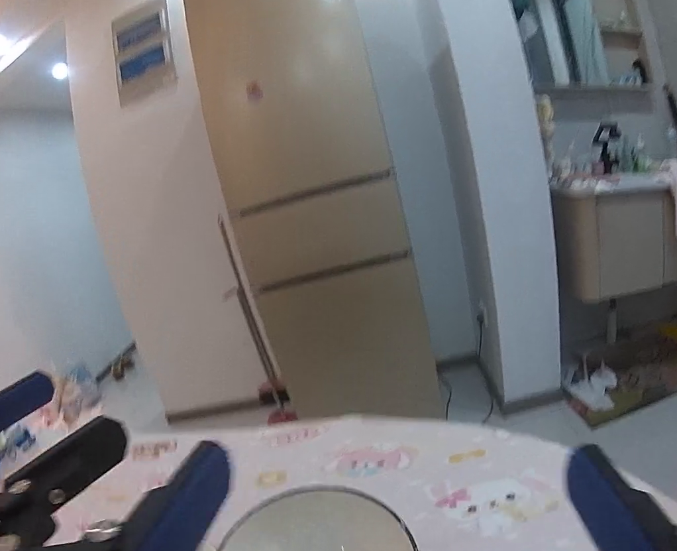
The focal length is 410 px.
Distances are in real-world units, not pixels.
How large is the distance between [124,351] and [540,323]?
3.48m

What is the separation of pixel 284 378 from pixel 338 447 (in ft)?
3.15

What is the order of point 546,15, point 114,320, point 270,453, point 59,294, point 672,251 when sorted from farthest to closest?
point 114,320 → point 59,294 → point 546,15 → point 672,251 → point 270,453

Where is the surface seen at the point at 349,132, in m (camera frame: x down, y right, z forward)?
(-0.411, 0.022, 1.120)

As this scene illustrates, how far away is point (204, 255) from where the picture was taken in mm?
1770

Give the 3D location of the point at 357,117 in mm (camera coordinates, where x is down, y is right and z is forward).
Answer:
(-453, 43, 1108)

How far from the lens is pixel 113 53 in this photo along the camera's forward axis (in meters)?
1.56

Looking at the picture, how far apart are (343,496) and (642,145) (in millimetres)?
1950

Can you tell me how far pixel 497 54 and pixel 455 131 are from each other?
0.33 metres

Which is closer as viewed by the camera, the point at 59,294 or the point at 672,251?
the point at 672,251

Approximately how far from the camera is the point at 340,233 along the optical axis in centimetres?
119.2

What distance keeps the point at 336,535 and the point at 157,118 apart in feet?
6.18

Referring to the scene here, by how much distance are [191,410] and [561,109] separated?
2.31 metres

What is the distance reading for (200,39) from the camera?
1073 millimetres

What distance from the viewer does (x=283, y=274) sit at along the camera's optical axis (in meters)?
1.24

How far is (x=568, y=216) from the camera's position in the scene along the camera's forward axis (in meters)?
1.24

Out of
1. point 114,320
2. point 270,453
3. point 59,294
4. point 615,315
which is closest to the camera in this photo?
point 270,453

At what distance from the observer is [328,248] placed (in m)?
1.21

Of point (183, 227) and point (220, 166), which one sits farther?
point (183, 227)

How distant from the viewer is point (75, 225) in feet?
9.98

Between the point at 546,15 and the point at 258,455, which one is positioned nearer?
the point at 258,455

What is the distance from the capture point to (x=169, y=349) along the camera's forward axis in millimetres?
1907

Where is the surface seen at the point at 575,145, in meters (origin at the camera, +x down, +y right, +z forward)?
(-0.600, 0.994, 1.489)
